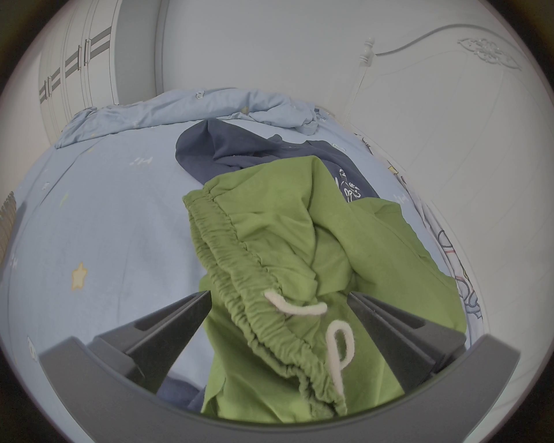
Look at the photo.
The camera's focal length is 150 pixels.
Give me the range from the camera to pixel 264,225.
0.12m, roughly.
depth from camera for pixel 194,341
Close to 0.10m.
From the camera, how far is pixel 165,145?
0.27m or so.
